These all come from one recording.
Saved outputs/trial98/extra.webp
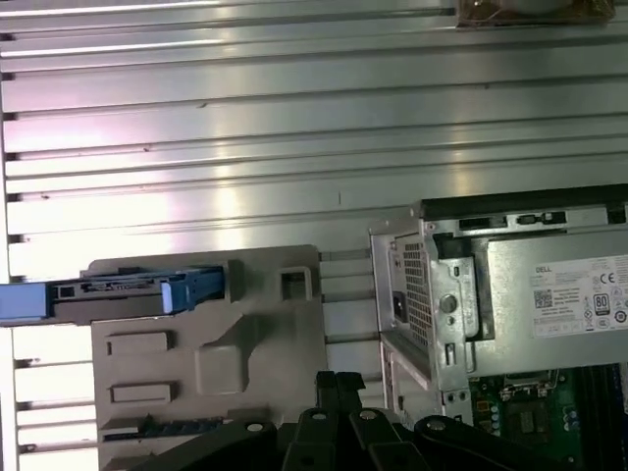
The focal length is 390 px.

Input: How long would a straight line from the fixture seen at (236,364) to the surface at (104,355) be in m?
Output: roughly 0.203 m
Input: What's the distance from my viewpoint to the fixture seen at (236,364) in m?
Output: roughly 0.227 m
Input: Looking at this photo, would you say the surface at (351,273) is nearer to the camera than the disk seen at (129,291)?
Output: no
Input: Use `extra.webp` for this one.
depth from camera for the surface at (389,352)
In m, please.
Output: roughly 0.330 m
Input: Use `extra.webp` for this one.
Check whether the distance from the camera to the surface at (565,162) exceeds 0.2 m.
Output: yes
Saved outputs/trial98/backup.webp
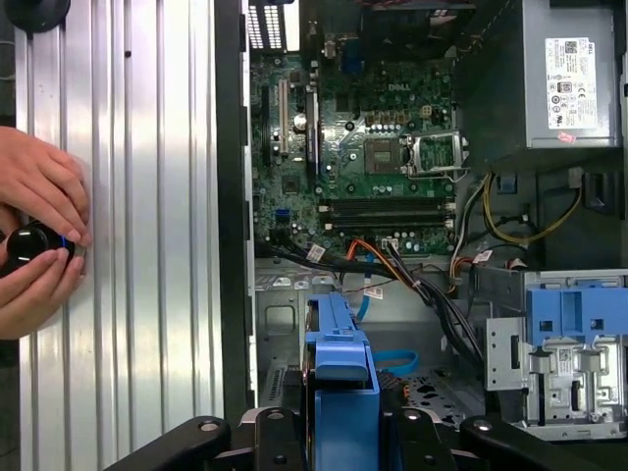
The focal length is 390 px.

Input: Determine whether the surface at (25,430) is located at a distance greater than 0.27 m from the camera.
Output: yes
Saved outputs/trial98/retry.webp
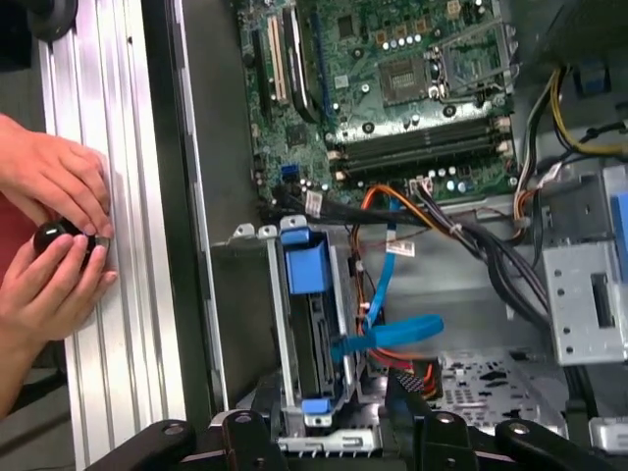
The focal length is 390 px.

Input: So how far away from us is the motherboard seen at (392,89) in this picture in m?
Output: roughly 0.369 m
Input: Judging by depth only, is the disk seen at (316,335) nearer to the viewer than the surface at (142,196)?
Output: yes
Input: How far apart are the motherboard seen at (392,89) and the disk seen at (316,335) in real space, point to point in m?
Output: roughly 0.250 m
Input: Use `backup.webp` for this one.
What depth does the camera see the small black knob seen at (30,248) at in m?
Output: roughly 0.425 m
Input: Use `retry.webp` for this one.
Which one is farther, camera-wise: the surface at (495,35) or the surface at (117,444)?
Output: the surface at (117,444)
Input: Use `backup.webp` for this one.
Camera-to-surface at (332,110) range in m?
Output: roughly 0.469 m
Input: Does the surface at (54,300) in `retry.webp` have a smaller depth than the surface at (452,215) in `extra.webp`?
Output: no
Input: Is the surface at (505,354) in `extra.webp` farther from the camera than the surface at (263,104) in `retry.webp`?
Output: no
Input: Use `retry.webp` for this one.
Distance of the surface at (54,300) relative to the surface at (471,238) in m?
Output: roughly 0.430 m
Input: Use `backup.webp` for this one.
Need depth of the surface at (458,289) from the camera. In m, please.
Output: roughly 0.448 m
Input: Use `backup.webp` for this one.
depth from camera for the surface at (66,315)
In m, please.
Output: roughly 0.482 m
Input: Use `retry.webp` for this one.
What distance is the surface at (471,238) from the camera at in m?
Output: roughly 0.297 m
